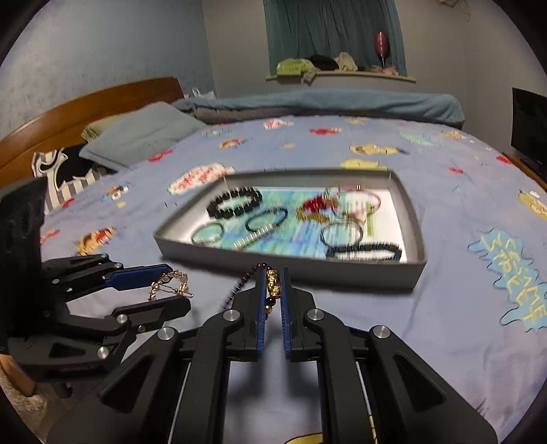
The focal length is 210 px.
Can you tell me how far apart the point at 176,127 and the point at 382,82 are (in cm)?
199.4

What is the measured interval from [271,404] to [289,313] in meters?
0.080

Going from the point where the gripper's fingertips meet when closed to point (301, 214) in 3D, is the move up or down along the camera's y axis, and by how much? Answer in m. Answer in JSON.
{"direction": "up", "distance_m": 0.049}

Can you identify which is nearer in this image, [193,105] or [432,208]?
[432,208]

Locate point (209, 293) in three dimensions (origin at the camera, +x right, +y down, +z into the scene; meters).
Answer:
(-0.059, 0.068, 0.190)

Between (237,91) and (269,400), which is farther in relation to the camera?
(237,91)

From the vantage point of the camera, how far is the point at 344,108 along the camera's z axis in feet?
3.106

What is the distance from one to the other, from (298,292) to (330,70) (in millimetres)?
2422

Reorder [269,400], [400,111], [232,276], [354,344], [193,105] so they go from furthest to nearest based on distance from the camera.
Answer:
[193,105] → [400,111] → [232,276] → [269,400] → [354,344]

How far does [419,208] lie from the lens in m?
0.237

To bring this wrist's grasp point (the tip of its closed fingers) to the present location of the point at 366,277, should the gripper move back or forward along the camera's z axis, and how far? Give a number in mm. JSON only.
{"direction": "forward", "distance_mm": 26}

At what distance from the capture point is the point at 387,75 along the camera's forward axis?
1514 millimetres

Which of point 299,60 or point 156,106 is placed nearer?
point 156,106

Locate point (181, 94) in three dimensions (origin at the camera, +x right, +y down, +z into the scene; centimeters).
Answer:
(-81.1, -118.4, 152.7)

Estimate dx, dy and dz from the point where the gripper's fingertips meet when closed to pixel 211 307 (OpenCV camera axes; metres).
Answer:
(-0.055, 0.039, 0.046)

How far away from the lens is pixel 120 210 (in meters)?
0.407

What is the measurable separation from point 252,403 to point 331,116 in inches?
44.31

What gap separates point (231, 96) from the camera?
2148 millimetres

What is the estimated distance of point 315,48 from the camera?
1.940 metres

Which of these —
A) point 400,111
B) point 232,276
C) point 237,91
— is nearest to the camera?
point 232,276

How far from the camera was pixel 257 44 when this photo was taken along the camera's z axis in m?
1.672

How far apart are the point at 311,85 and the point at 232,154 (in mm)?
1866

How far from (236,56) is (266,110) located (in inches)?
59.58

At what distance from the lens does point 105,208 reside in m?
0.442

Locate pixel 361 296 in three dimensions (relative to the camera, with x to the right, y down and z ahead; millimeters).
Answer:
(75, 61, 157)

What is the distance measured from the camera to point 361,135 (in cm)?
60.2

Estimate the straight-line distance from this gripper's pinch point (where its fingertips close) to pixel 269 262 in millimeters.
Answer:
51
